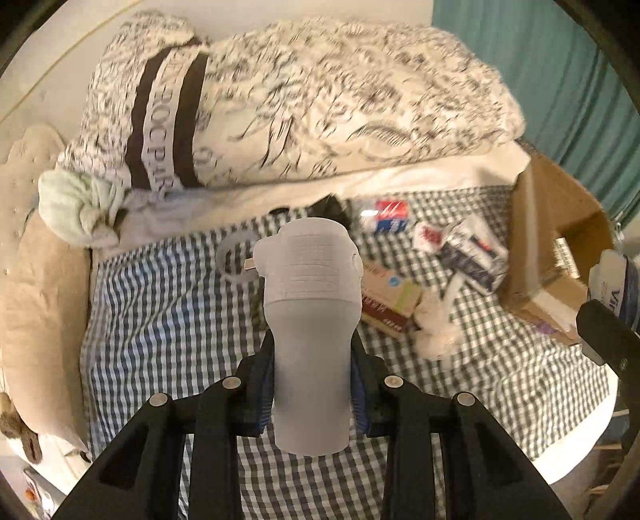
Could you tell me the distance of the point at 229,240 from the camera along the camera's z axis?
389mm

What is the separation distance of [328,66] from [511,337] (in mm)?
564

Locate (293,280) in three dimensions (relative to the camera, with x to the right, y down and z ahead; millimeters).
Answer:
(-10, 5, 104)

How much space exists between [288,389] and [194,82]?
0.45 m

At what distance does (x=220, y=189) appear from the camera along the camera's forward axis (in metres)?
0.47

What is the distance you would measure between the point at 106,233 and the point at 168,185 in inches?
8.55

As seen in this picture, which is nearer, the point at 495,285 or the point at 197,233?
the point at 495,285

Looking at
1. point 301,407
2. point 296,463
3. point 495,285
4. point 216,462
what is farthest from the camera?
point 495,285

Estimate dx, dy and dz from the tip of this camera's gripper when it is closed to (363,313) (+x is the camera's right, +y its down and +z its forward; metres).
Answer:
(0.059, 0.022, 0.175)

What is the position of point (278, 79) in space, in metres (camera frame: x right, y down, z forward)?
(-0.065, -0.316, 0.320)

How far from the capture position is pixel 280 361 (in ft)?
0.31

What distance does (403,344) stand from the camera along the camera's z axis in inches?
12.11

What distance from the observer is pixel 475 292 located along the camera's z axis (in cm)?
33.1

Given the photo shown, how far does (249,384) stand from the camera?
7.4 centimetres

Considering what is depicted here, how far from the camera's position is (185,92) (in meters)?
0.28

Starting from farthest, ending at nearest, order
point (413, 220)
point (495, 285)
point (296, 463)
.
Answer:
point (413, 220) > point (495, 285) > point (296, 463)

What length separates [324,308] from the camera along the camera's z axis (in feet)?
0.31

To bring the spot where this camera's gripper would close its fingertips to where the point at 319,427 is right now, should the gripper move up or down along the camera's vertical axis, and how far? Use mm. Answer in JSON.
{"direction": "down", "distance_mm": 30}

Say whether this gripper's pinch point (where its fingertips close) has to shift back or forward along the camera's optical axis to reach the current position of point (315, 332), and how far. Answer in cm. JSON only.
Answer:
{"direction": "back", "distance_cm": 3.7}

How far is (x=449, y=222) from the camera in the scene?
394mm

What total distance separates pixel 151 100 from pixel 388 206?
436 millimetres

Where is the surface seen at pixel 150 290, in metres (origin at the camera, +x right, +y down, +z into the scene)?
(-0.295, 0.039, 0.365)

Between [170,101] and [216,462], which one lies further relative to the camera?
[170,101]

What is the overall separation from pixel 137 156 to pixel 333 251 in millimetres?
418

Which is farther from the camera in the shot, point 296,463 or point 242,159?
point 242,159

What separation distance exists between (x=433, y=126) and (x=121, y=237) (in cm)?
72.1

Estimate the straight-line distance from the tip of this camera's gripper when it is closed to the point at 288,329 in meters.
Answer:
0.04
